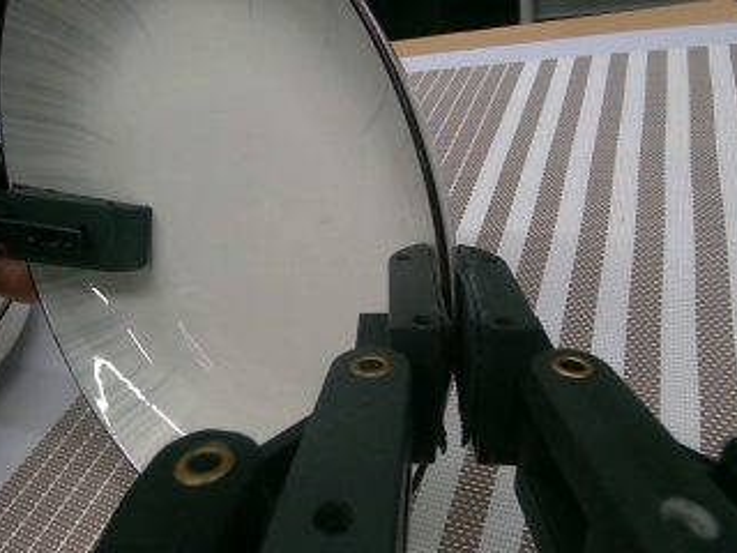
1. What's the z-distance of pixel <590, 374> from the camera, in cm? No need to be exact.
about 7 cm
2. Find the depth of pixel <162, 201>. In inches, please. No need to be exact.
about 7 in
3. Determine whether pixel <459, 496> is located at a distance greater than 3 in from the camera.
yep
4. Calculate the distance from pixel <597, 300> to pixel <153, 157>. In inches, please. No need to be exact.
about 7 in
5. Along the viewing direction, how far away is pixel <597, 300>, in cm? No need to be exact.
about 19 cm
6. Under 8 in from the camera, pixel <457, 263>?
yep
